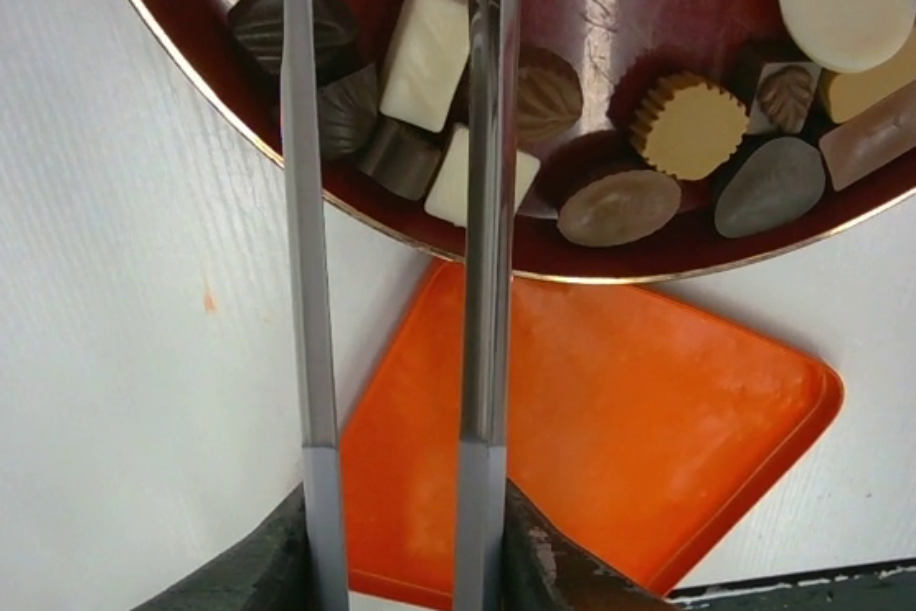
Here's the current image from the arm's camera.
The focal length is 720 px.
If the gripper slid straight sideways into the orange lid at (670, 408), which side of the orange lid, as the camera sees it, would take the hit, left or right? left
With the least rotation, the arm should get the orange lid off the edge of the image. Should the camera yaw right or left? left
